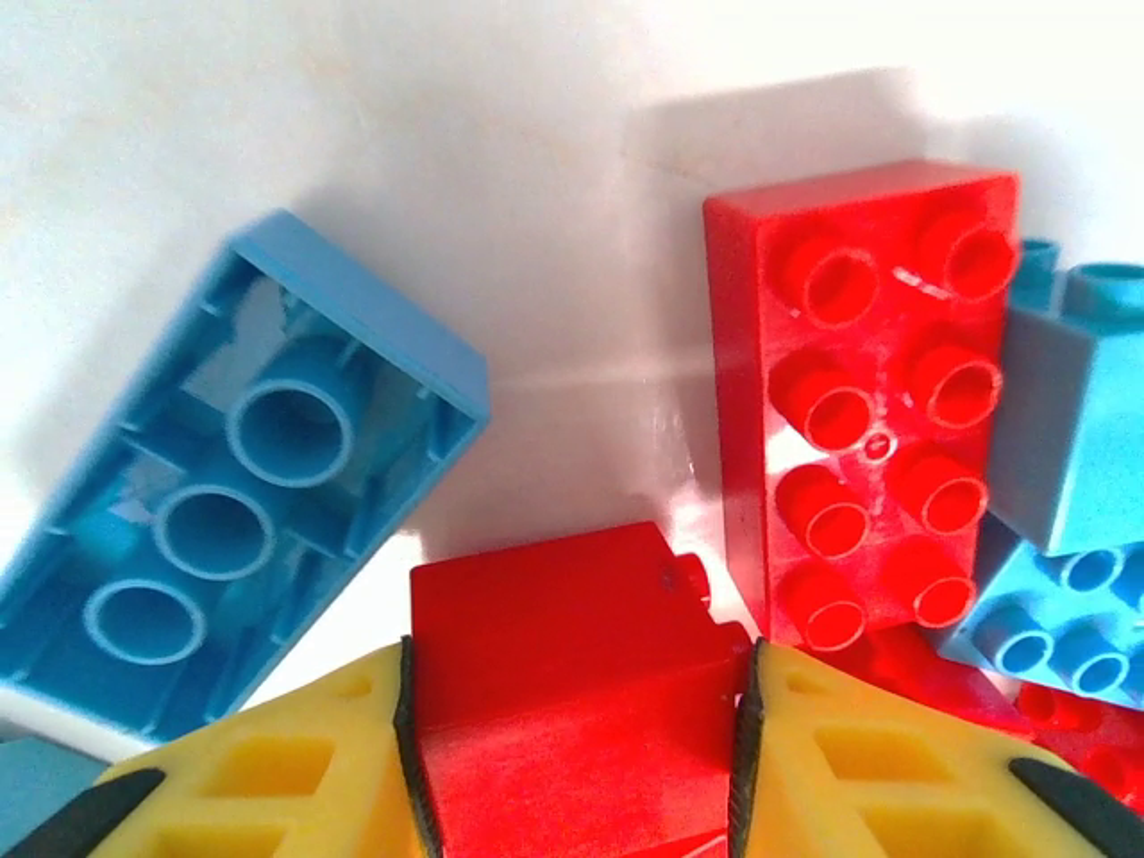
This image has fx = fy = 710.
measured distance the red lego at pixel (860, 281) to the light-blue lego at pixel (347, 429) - 6.0 cm
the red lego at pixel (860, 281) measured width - 3.5 cm
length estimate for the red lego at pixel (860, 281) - 6.4 cm
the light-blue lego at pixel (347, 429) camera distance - 7.6 cm
